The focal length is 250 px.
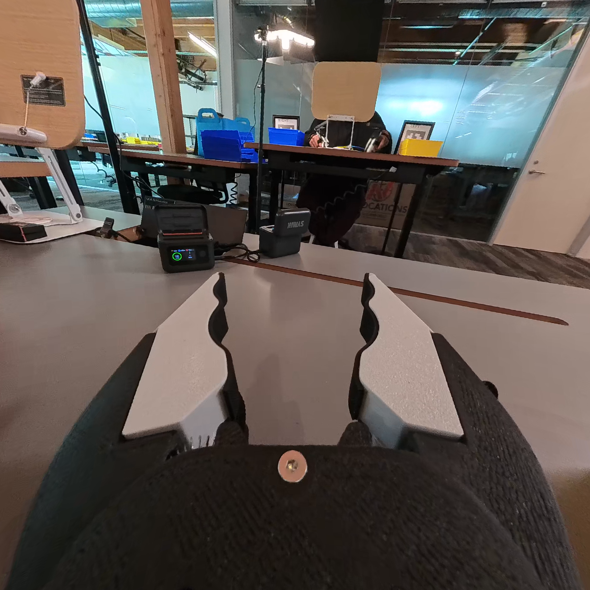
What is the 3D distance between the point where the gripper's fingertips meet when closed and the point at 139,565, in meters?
0.130

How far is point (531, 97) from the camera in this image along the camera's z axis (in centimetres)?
270.5

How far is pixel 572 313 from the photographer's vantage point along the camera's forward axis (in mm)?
373

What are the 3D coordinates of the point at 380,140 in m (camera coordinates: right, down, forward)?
(0.607, -1.095, 1.755)

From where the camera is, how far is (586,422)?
0.204m

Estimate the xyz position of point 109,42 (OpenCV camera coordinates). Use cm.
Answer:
(-266.5, -362.8, 355.7)

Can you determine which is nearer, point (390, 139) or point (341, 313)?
point (341, 313)

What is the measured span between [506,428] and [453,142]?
3990 millimetres

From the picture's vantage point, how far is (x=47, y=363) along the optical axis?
0.209 metres

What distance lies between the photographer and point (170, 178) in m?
2.650

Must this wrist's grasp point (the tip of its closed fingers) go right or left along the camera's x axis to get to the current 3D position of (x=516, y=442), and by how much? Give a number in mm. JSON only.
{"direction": "right", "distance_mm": 52}

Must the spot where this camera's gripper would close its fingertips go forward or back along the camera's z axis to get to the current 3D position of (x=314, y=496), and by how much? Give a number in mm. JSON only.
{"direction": "back", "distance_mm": 107}

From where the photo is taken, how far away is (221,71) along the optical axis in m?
3.224

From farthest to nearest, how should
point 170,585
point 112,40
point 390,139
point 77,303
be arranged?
1. point 112,40
2. point 390,139
3. point 77,303
4. point 170,585

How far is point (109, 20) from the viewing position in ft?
11.526

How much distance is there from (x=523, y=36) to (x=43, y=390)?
173.71 inches

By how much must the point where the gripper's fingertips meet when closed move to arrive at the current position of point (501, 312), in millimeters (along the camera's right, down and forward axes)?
(298, 39, 203)

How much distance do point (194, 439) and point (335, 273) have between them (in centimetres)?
38.4

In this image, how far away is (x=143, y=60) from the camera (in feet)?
11.441

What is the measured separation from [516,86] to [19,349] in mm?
4308

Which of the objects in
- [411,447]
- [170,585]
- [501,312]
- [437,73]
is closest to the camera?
[170,585]

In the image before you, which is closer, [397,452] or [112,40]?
[397,452]

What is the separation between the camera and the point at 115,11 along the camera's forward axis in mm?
3388

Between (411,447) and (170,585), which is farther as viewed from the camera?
(411,447)

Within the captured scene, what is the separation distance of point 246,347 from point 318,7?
1.534 metres

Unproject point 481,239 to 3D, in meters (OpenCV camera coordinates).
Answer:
(2.602, -0.769, 3.450)

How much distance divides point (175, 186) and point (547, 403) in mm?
2852
